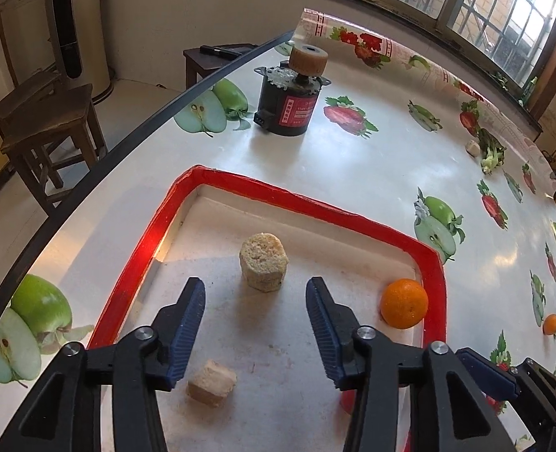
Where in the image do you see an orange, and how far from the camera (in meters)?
(404, 303), 0.150 meters

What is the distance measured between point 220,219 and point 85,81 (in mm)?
1802

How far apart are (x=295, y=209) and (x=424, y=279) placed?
0.122m

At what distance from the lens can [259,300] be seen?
0.159m

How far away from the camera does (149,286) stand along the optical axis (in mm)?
146

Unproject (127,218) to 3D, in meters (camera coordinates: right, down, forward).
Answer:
(-0.103, -0.005, 0.156)

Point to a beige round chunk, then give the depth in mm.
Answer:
[263, 263], 136 mm

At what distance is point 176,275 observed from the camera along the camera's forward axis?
15.4cm

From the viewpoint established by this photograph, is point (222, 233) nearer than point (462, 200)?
Yes

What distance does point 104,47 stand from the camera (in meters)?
1.123

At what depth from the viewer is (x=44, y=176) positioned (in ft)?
2.558

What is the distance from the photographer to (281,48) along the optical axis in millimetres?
363

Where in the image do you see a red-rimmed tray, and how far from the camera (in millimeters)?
(309, 200), 174 millimeters

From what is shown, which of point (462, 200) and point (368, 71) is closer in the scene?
point (462, 200)

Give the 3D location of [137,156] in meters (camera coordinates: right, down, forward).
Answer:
(-0.107, -0.053, 0.172)

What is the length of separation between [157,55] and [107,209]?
66.90 inches

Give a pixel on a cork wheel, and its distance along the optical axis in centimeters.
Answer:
[307, 62], 19.3 centimeters

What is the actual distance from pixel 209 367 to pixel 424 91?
0.568 m

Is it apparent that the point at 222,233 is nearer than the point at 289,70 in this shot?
Yes

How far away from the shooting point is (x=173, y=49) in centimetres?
122.1

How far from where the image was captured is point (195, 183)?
172mm
